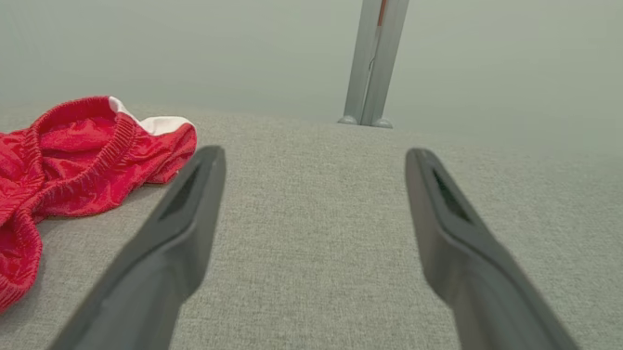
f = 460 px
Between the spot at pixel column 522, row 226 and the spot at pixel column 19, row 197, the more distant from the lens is the spot at pixel column 522, row 226.
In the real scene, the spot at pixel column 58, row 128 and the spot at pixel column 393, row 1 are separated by 23.0 inches, point to point.
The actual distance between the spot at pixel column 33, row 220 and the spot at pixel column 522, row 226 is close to 13.7 inches.
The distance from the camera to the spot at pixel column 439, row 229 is 3.3 inches.
